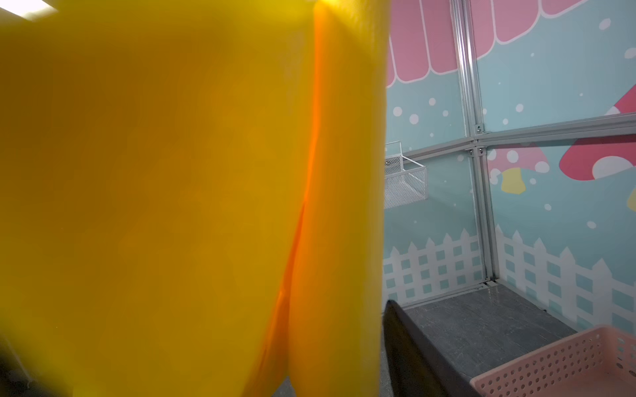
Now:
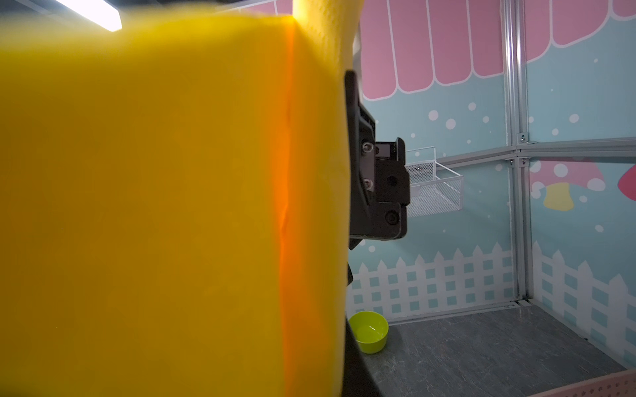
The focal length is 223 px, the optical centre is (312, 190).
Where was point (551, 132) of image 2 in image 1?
[502, 122]
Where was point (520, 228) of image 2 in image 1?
[483, 213]
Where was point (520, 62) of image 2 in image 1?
[471, 58]
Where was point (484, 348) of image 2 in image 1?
[456, 330]
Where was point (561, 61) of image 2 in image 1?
[505, 57]
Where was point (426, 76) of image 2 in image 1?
[388, 74]
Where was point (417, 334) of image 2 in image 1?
hidden
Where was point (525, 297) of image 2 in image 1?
[492, 278]
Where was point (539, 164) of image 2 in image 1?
[494, 152]
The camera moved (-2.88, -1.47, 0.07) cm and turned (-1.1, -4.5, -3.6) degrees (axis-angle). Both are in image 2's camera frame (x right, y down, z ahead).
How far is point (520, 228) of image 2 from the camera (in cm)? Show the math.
Same point in image 1: (483, 213)
Lens distortion: small
Corrected for the turn = (483, 213) rotated by (1.1, 4.5, 3.6) degrees = (510, 222)
Disparity in x = 510 - 520 = -10 px
Pixels from centre = 510 - 312 = 198 px
Depth = (focal length * move right - pixels from centre * move ahead) / disparity = (223 * (-2.88) - 198 * 0.07) / (-10) = (-642.24 - 13.86) / (-10) = -656.1 / (-10) = 65.6 cm
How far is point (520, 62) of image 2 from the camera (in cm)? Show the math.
Same point in image 1: (471, 58)
Lens distortion: small, but non-square pixels can throw off triangulation
Depth by eye: about 59.8 cm
